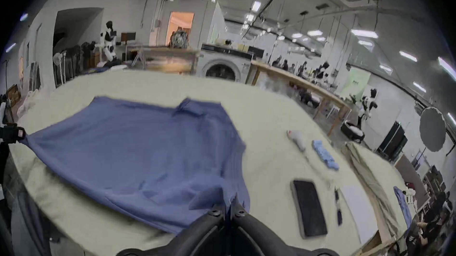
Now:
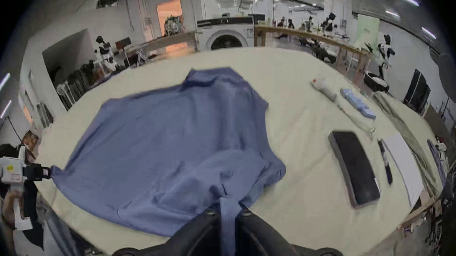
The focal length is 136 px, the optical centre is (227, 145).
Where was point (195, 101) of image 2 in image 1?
[184, 127]
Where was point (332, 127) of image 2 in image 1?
[294, 175]
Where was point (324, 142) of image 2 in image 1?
[285, 187]
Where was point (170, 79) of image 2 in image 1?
[165, 99]
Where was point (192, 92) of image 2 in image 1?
[182, 119]
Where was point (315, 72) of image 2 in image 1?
[292, 123]
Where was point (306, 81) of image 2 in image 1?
[283, 130]
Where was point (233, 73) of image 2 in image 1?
[223, 110]
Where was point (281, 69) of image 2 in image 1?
[264, 114]
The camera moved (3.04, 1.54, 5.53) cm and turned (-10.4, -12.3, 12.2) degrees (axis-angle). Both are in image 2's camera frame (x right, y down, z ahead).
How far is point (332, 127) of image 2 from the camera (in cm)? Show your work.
Same point in image 1: (294, 175)
Lens distortion: too large to triangulate
Depth ≈ 25.8 cm
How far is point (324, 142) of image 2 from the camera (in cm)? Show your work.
Same point in image 1: (285, 187)
Lens distortion: too large to triangulate
Depth ≈ 23.3 cm
